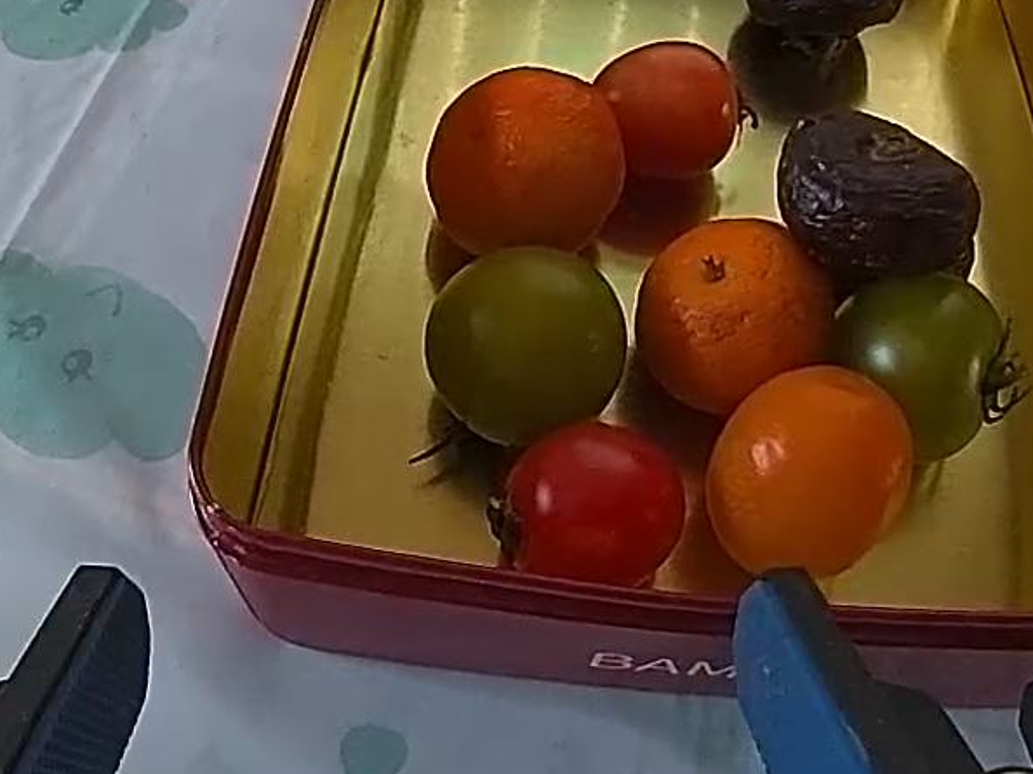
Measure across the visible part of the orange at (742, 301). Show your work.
Actual size ≈ 3.6 cm
Endpoints: (642, 358), (813, 261)
Apparent size = sqrt((813 - 642)^2 + (358 - 261)^2) = 197 px
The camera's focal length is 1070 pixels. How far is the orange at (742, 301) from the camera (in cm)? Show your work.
Depth = focal length * actual size / apparent size = 1070 * 3.6 / 197 = 19.6 cm
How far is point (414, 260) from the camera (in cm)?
22.8
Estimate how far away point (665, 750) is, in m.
0.17
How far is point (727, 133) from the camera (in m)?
0.22
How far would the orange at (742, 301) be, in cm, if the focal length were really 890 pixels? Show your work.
Depth = focal length * actual size / apparent size = 890 * 3.6 / 197 = 16.3 cm
